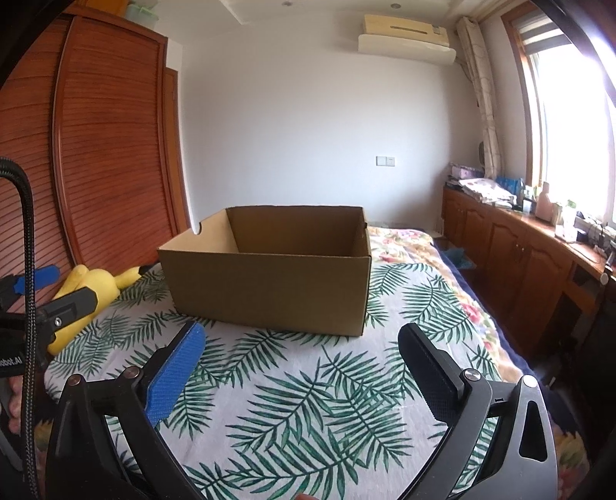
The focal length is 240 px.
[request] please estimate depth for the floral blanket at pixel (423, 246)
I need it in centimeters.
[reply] About 114.1 centimeters.
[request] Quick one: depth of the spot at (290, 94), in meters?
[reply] 1.696 meters from the camera.
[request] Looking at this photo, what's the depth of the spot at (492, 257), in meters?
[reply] Roughly 1.169 meters from the viewpoint.
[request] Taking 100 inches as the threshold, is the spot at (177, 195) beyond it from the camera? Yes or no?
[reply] no
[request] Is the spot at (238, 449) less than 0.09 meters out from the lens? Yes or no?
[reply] no
